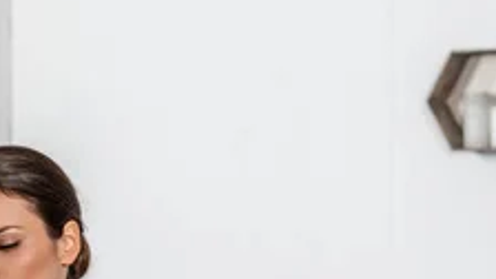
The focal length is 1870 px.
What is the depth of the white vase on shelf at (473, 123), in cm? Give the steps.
Edge pixels: (475, 93), (475, 153)
True size: about 13.4 cm
Apparent size = 153 - 93 = 60 px
Depth = focal length * true size / apparent size = 1870 * 13.4 / 60 = 417.6 cm
